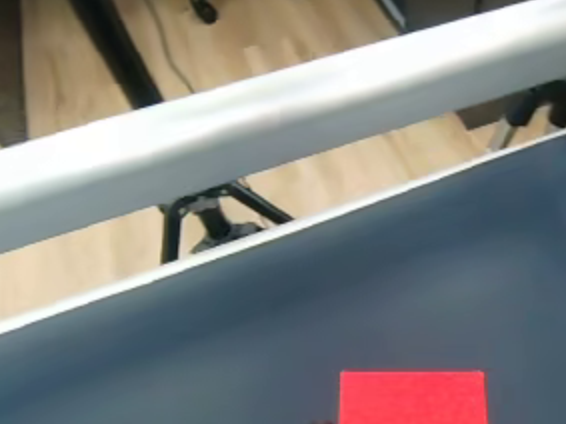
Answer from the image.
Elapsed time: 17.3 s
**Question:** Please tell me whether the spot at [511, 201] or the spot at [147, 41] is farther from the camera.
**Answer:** The spot at [147, 41]

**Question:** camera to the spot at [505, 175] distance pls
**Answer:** 29.0 cm

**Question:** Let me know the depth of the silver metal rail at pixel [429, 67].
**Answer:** 23.2 cm

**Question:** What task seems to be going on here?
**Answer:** It isn't clear, but the camera may be moving toward or away from the red object on the dark surface.

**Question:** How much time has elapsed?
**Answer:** 17.3 seconds

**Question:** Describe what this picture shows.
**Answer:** A dark blue-grey surface with a pale edge and a red block or patch on it, next to a light grey bar, with a wooden floor and black stand legs visible below.

